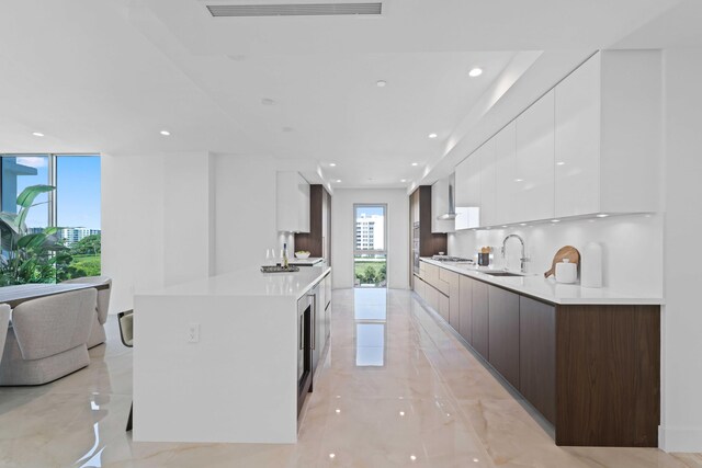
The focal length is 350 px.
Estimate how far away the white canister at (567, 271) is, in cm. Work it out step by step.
Edges: (566, 258), (566, 283)
Real size: about 19.5 cm
Apparent size = 283 - 258 = 25 px
Depth = focal length * real size / apparent size = 350 * 19.5 / 25 = 273.0 cm
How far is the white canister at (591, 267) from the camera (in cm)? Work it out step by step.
Edges: (591, 242), (591, 287)
Real size: about 32.1 cm
Apparent size = 287 - 242 = 45 px
Depth = focal length * real size / apparent size = 350 * 32.1 / 45 = 249.7 cm
